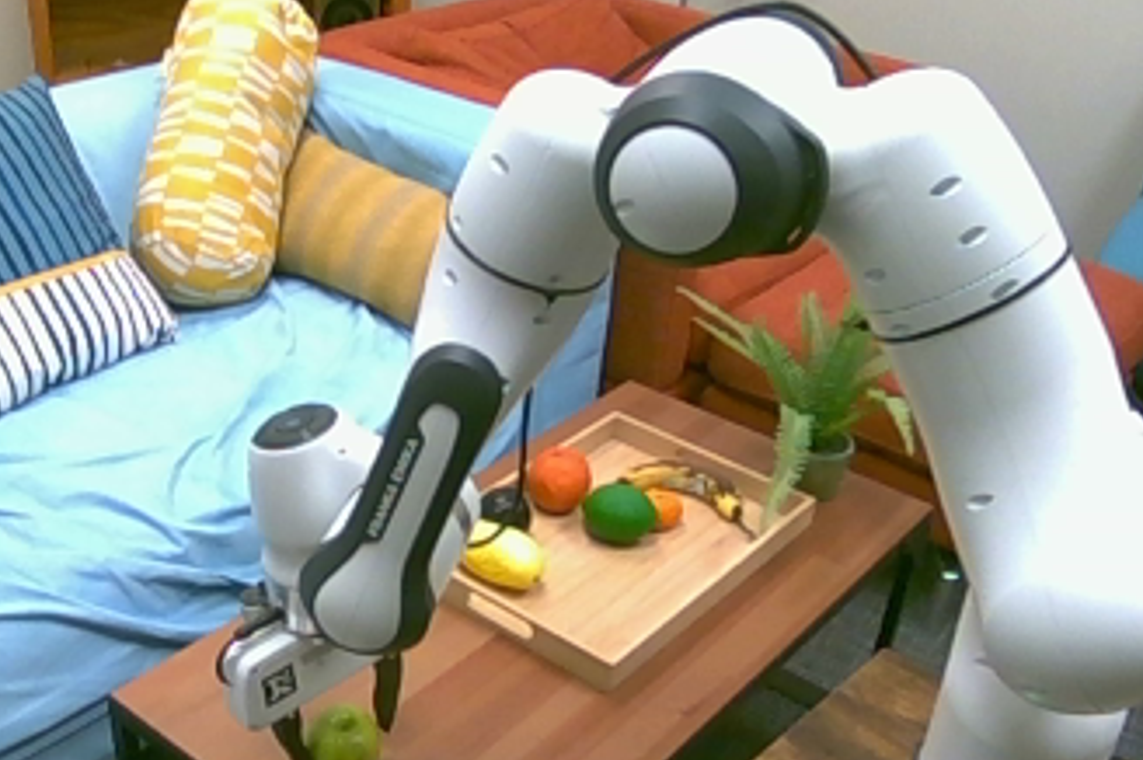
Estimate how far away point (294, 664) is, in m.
1.143
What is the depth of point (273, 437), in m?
1.041
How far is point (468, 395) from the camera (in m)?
0.887
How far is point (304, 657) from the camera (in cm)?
114.7
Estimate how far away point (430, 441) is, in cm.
90.6
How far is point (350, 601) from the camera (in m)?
0.971
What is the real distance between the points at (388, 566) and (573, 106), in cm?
32.5
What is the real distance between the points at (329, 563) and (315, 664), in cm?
20.1
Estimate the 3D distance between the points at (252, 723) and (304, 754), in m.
0.085
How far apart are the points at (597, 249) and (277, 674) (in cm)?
45.6
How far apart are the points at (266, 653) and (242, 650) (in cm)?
2.0
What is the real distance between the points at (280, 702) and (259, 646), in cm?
5.9
